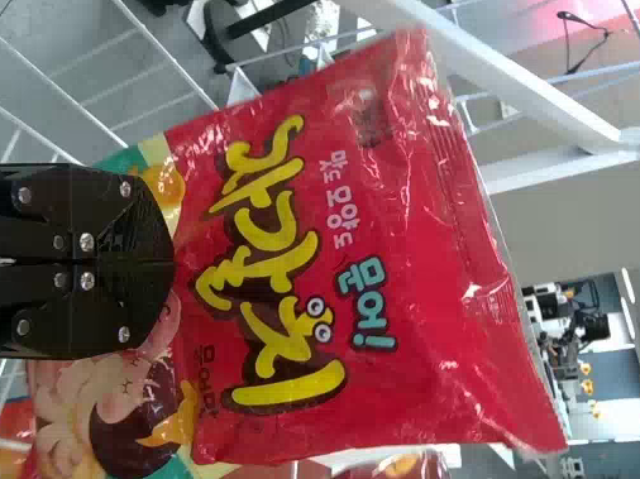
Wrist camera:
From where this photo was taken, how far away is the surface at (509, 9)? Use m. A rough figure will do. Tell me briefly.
The range from the camera to the surface at (509, 9) is 1.98m.
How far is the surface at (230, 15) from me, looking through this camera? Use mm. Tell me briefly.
The z-distance from the camera to the surface at (230, 15) is 2475mm.
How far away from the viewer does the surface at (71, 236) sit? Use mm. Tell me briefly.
The surface at (71, 236) sits 120mm from the camera.
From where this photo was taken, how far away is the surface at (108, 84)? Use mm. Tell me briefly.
The surface at (108, 84) has a depth from the camera of 1748mm.
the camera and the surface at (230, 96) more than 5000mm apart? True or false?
false
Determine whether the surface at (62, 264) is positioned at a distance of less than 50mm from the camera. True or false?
false
